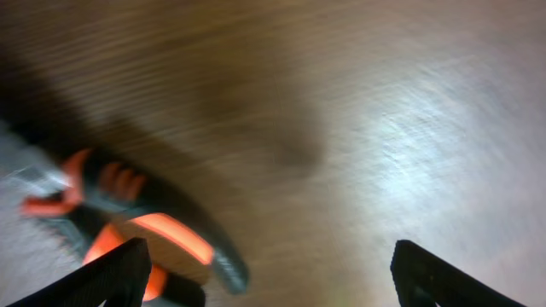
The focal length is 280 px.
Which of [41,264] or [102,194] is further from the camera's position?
[41,264]

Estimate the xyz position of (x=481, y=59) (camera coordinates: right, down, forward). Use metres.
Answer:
(0.082, -0.036, 0.107)

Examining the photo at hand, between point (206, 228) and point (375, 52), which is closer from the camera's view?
point (375, 52)

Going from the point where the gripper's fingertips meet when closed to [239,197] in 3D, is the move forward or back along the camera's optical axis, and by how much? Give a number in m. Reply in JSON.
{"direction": "forward", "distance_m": 0.030}

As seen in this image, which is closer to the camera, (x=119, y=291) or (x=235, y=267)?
(x=119, y=291)

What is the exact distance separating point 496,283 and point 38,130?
0.252 m

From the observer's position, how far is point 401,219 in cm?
13.9

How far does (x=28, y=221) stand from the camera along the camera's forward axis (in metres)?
0.121

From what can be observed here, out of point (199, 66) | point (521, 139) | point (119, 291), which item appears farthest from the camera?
point (521, 139)

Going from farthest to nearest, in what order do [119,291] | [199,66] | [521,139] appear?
[521,139]
[199,66]
[119,291]

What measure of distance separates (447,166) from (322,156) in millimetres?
61

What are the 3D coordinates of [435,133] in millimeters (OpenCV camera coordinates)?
(71, -8, 119)

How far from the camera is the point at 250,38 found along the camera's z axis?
96 millimetres

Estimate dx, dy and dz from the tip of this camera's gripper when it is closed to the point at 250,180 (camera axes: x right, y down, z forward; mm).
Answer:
(-9, -23, 26)

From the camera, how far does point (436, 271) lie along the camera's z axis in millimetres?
71

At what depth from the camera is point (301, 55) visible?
100 mm

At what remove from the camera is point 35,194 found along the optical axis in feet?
0.337

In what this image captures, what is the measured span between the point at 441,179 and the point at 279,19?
0.104m

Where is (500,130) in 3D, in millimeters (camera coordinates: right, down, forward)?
(102, -10, 122)

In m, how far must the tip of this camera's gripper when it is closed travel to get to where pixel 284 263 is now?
0.056

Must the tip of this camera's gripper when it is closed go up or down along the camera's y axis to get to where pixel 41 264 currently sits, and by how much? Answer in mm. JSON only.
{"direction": "down", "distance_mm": 19}

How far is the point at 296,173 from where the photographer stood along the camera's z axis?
122 mm

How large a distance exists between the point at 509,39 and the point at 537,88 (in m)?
0.028

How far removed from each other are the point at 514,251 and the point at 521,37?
12.3cm

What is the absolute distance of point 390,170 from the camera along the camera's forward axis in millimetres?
125

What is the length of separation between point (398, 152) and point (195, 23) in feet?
0.318

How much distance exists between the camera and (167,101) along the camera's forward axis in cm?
10.3
